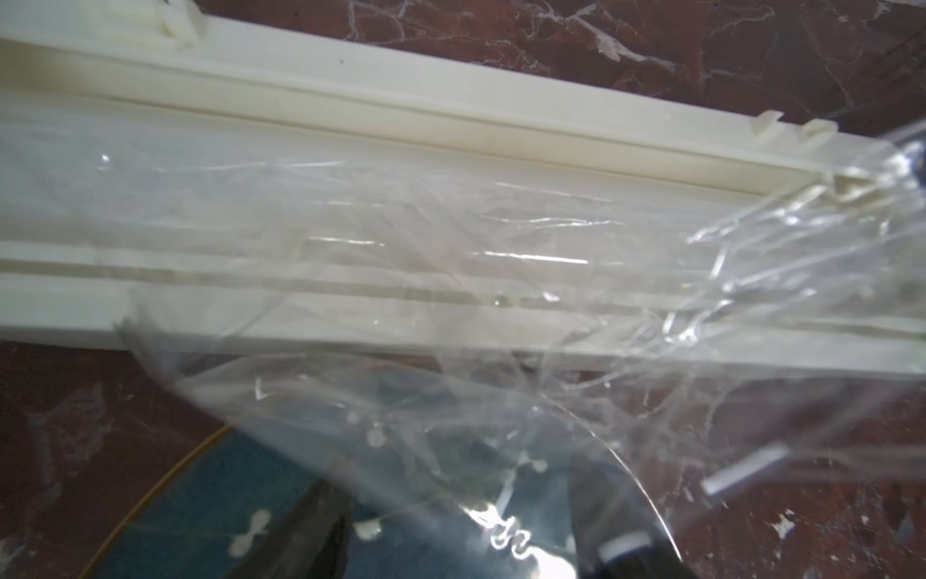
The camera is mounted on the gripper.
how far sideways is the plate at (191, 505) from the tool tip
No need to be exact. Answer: It's 9 cm left.
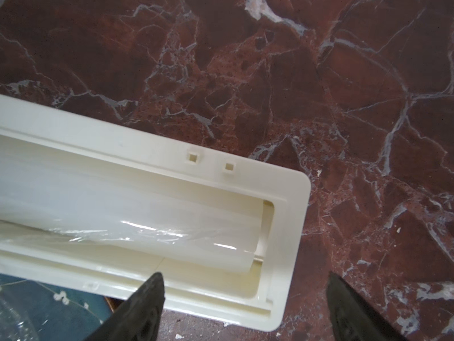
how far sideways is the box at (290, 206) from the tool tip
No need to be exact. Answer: It's 3 cm right.
